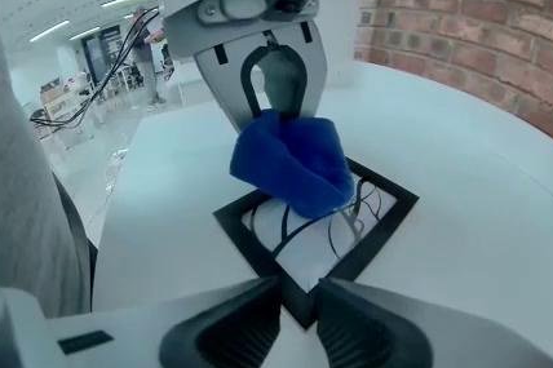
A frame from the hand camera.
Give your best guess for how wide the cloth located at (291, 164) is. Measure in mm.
About 85 millimetres.
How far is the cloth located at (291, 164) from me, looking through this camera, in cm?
About 11.7 centimetres.
